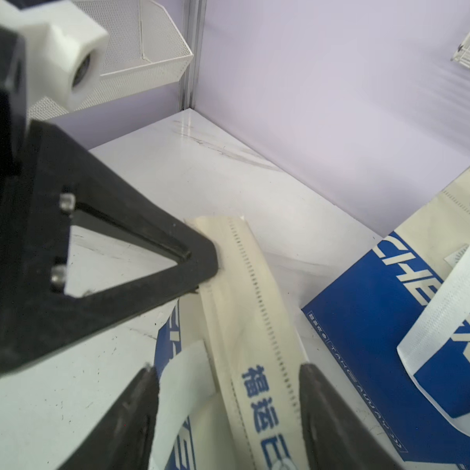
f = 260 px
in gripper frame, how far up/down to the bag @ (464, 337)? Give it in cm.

9.5 cm down

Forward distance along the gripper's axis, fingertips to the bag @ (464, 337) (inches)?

about 4.2 in

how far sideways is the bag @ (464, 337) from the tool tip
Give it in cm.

20.8 cm to the right

